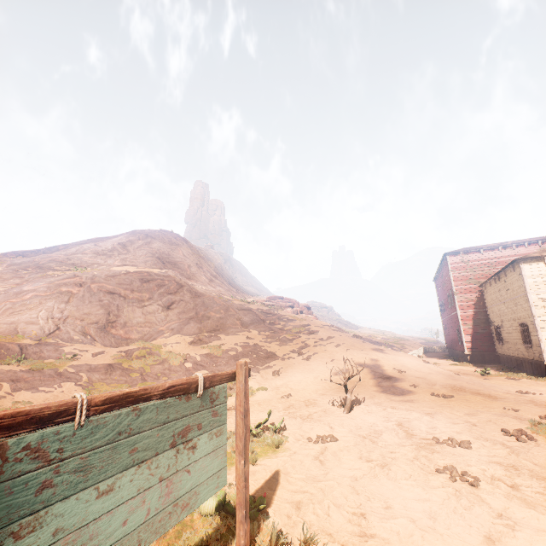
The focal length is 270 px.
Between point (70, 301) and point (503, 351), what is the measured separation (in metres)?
35.4

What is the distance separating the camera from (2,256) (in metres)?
37.8

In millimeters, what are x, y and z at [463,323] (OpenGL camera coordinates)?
(18891, -5029, -27047)

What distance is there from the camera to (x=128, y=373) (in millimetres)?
15344

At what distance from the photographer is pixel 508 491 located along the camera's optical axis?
459 cm

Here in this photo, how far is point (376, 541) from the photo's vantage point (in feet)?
11.7

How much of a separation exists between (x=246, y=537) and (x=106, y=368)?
594 inches

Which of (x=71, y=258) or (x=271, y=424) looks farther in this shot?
(x=71, y=258)

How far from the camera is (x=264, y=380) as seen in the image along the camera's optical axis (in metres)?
16.2

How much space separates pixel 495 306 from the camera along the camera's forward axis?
22844mm

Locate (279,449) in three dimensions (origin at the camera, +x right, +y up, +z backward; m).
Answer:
(0.16, -4.34, -6.72)

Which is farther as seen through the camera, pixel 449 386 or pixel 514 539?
pixel 449 386

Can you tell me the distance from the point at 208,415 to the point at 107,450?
1209 mm

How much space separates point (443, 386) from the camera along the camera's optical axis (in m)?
13.0

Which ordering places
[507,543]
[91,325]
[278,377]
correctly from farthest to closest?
[91,325] → [278,377] → [507,543]

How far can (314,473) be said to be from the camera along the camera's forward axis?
5.45m

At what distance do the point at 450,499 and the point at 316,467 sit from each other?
2.35 metres

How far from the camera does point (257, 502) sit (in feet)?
13.6

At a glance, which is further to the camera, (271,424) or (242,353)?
(242,353)

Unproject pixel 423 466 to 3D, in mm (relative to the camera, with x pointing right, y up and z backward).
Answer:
(3070, -3940, -5566)

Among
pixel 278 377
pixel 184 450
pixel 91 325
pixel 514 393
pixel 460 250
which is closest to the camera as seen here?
pixel 184 450

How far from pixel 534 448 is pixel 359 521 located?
530cm

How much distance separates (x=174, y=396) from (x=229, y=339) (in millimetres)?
18958
